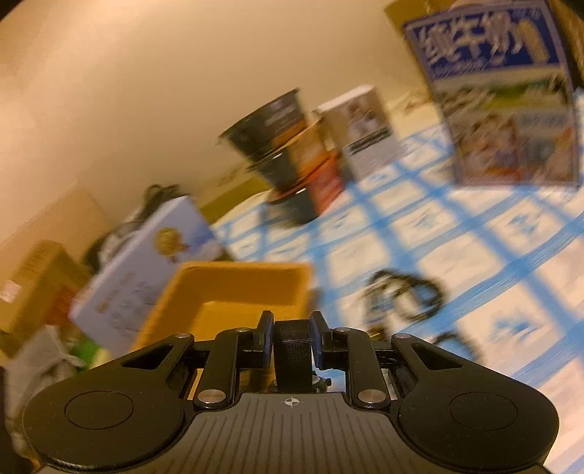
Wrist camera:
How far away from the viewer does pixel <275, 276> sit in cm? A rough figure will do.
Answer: 37 centimetres
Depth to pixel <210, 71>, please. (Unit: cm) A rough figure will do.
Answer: 91 centimetres
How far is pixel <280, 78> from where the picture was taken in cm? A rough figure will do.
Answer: 96 centimetres
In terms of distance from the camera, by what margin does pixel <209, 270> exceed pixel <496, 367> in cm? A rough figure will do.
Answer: 22 centimetres
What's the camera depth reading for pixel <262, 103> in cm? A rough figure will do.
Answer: 102 centimetres
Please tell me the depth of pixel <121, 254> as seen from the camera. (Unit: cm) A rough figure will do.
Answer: 36 centimetres
